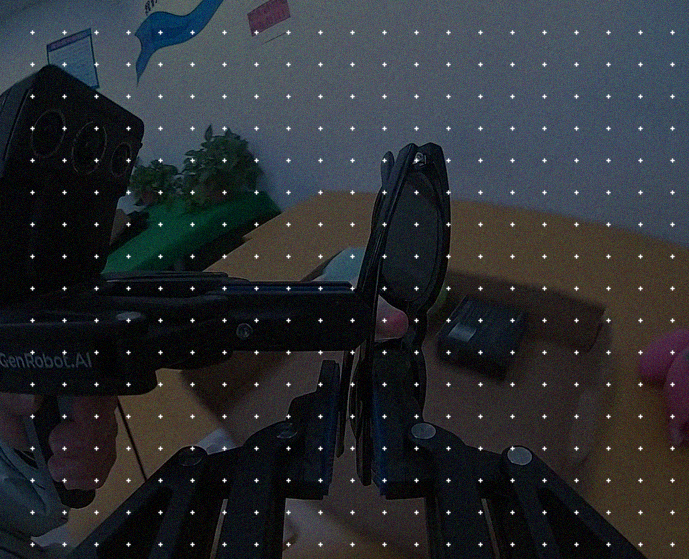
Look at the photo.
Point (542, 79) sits 54 centimeters from the camera.
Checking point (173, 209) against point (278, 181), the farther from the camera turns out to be point (173, 209).
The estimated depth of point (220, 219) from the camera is 128 centimeters.
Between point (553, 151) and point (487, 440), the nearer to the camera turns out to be point (487, 440).
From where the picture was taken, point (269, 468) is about 6 centimeters away.
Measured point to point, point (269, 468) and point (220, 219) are 136 centimeters apart.
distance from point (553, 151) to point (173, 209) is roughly 185 centimeters
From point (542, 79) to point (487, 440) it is 78 centimeters.
